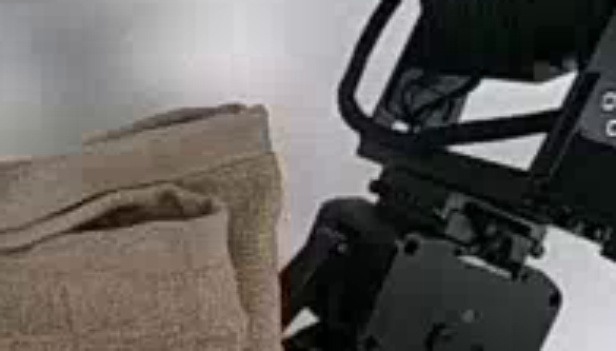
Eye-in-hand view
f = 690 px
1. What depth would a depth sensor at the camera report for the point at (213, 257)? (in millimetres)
Its depth is about 232 mm.
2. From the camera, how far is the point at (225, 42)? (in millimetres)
Maybe 365 mm.
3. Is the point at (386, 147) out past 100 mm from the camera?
Yes
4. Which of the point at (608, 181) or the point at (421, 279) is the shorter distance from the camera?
Going with the point at (608, 181).
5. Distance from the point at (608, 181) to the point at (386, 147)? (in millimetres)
Best guess: 87 mm.
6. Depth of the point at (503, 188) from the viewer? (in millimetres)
The depth is 235 mm.
